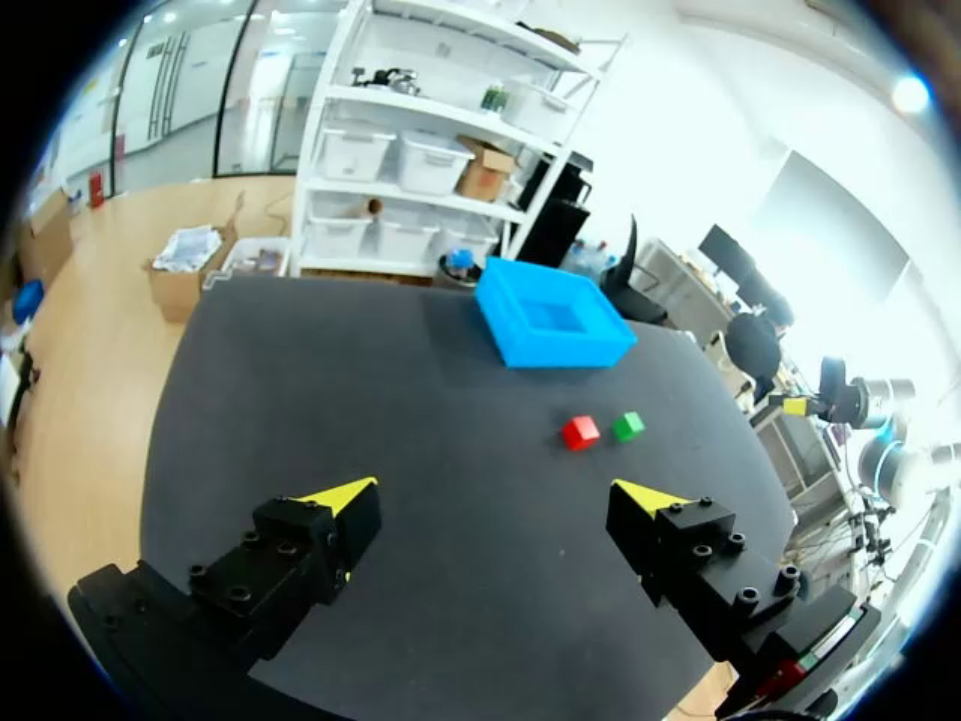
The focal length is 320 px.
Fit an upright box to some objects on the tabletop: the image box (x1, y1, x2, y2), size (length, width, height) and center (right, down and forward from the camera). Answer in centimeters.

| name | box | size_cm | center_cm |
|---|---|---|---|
| red cube | [562, 416, 601, 451] | [3.5, 2.8, 2.9] | [12.0, 9.1, 36.7] |

